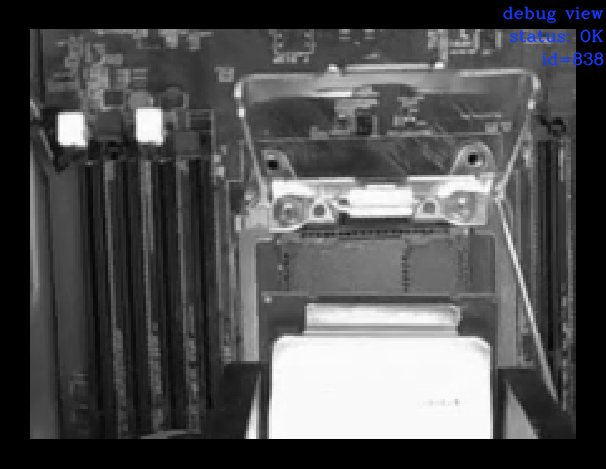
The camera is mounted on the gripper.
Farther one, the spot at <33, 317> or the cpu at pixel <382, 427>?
The spot at <33, 317>.
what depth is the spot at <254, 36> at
Approx. 8.7 inches.
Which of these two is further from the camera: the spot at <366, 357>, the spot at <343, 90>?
The spot at <343, 90>.
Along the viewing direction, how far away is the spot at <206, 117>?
Approx. 8.9 inches.
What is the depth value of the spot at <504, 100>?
Approx. 8.7 inches.
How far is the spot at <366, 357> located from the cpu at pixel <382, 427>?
Approx. 0.5 inches.
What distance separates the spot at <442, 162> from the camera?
Approx. 8.8 inches.
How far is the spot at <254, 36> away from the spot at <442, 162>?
Approx. 2.5 inches.
